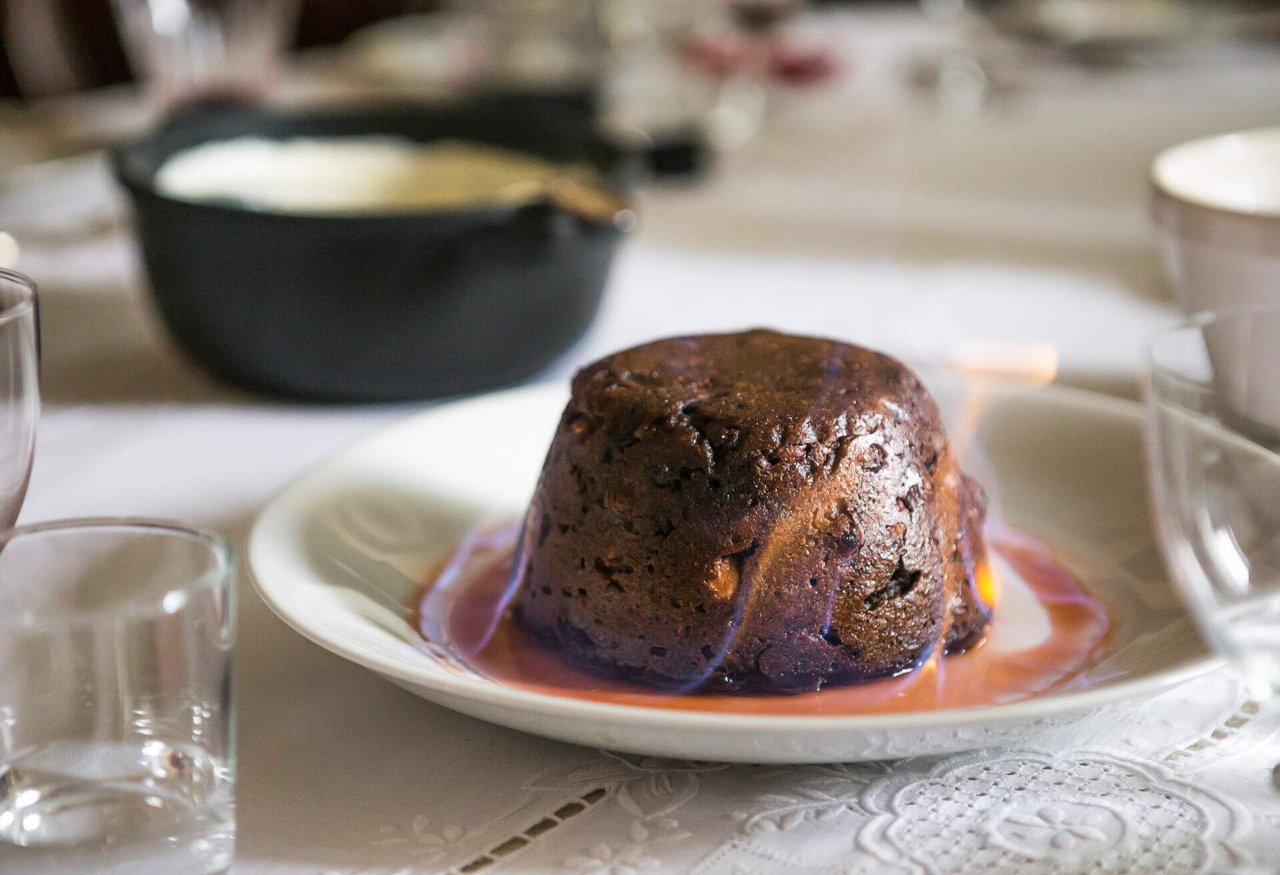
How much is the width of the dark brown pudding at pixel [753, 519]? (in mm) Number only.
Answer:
119
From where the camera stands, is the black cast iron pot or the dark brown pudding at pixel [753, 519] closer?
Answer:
dark brown pudding
